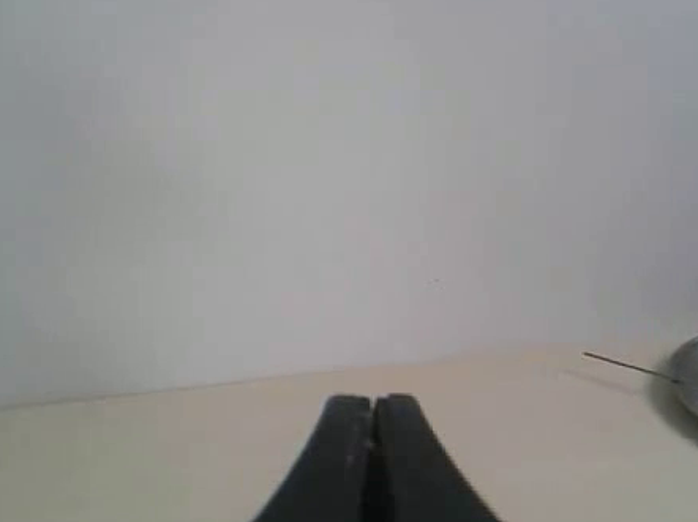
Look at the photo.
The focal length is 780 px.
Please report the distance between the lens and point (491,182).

Approximately 67.3 cm.

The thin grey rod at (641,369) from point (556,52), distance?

Best guess: 28.6 cm.

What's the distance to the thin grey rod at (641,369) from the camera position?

It's roughly 68.7 cm from the lens.

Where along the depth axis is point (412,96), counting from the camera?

63.3 cm, roughly.

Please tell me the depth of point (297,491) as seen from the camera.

The depth is 8.8 cm.

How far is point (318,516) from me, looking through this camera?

That's 8.3 cm.

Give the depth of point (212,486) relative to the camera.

Roughly 56.8 cm.

